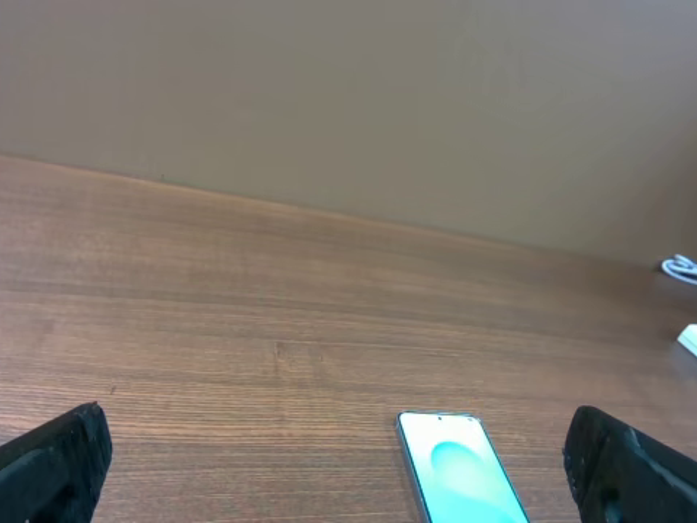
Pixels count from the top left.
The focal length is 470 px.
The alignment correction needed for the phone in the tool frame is 3 inches to the right and 8 inches down.
